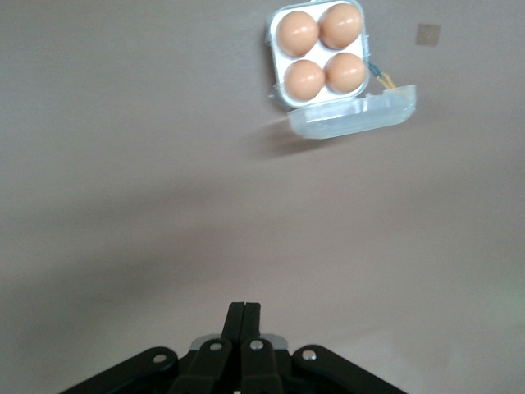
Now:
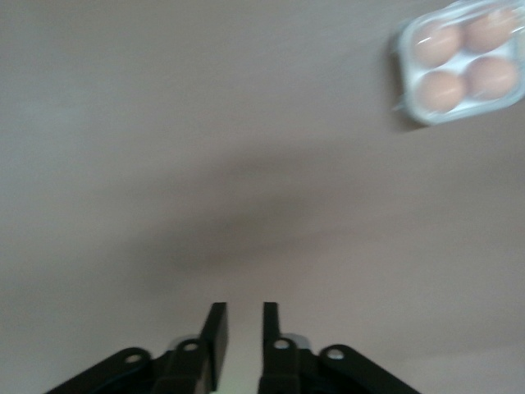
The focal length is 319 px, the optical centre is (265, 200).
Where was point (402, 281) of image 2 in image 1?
[282, 270]
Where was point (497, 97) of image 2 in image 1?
[350, 88]
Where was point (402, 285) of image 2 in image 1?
[282, 273]
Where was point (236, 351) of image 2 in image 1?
[110, 357]
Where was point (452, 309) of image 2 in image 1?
[328, 295]
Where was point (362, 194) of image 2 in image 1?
[241, 180]
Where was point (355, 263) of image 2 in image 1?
[236, 251]
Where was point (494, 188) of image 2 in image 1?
[358, 178]
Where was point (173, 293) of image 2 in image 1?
[30, 292]
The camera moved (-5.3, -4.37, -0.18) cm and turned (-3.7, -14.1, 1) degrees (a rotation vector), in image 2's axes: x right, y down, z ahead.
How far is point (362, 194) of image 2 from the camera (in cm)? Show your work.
In image 1: (241, 180)
Lens distortion: small
With the camera's turn undone = (241, 180) rotated by (3.7, 14.1, -1) degrees = (320, 158)
Disparity in x = 320 - 362 = -42 px
Pixels from centre = 320 - 265 = 55 px
Depth = (focal length · move right - pixels from centre · move ahead) / disparity = (319 · (-5.3) - 55 · (-0.18)) / (-42) = (-1690.7 - (-9.9)) / (-42) = -1680.8 / (-42) = 40.0 cm
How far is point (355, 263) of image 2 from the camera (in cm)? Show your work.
In image 1: (236, 251)
Lens distortion: small
With the camera's turn undone = (236, 251) rotated by (3.7, 14.1, -1) degrees = (316, 230)
Disparity in x = 316 - 355 = -39 px
Pixels from centre = 316 - 265 = 51 px
Depth = (focal length · move right - pixels from centre · move ahead) / disparity = (319 · (-5.3) - 51 · (-0.18)) / (-39) = (-1690.7 - (-9.18)) / (-39) = -1681.52 / (-39) = 43.1 cm
